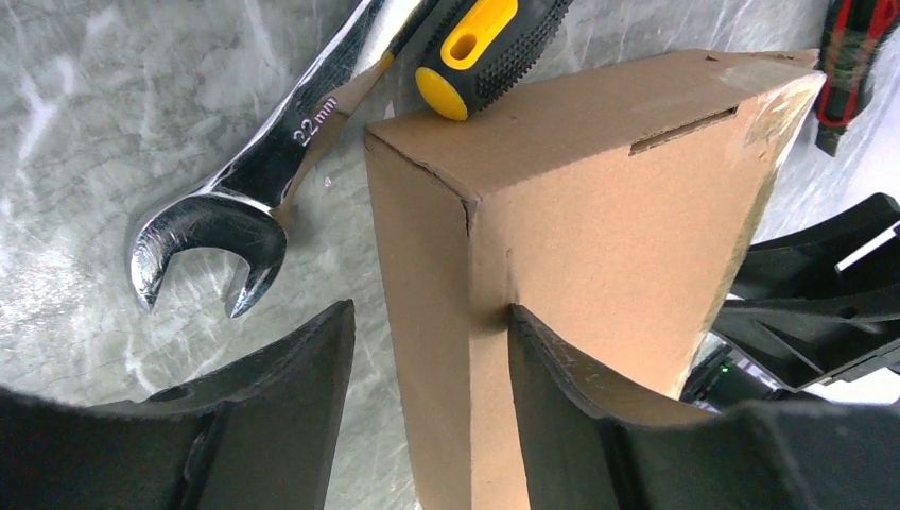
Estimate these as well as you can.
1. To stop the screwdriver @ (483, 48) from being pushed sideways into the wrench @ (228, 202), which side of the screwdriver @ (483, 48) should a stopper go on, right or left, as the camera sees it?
left
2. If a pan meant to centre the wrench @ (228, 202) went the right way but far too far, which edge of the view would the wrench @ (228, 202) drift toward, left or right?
right
